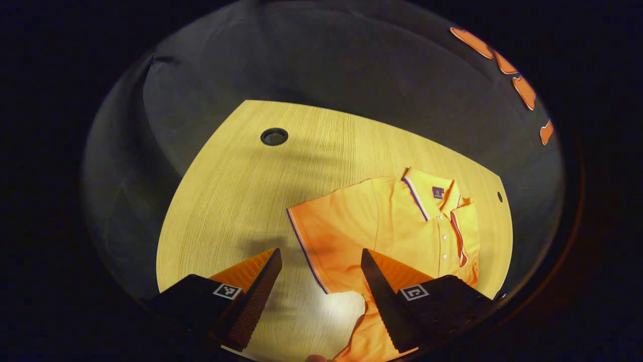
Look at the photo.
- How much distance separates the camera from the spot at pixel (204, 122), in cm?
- That's 34.5 centimetres.
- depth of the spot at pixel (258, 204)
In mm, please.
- About 225 millimetres.
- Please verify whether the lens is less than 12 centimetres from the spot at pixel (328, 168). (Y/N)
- N.
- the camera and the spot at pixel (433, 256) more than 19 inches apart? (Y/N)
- N.
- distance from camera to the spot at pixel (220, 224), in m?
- It's 0.196 metres away.
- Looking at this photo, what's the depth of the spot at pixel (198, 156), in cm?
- Looks like 24.8 centimetres.
